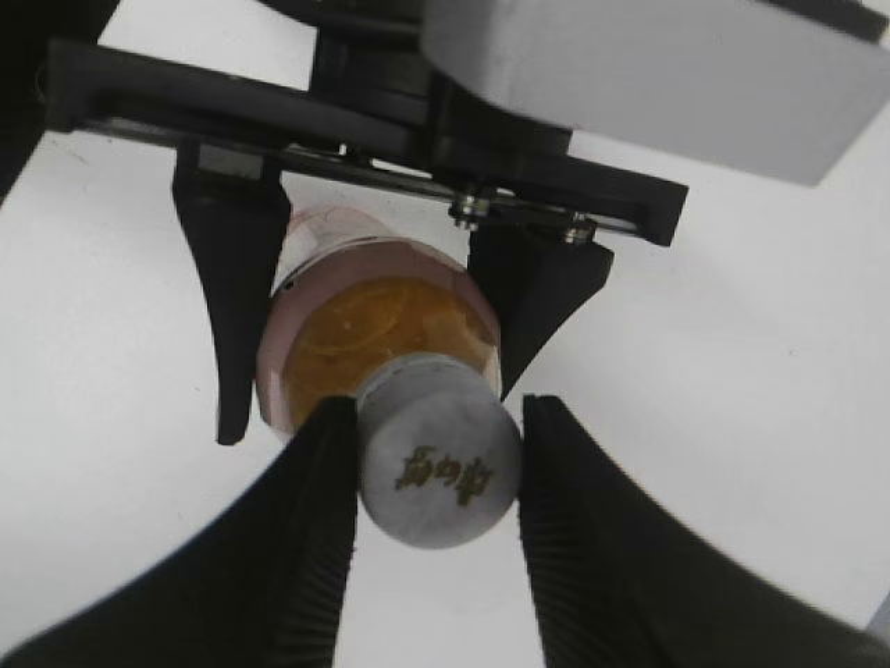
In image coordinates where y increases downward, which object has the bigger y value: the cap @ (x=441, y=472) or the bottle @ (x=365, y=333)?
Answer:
the cap
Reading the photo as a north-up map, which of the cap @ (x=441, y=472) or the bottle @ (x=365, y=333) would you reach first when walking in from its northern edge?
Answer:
the bottle
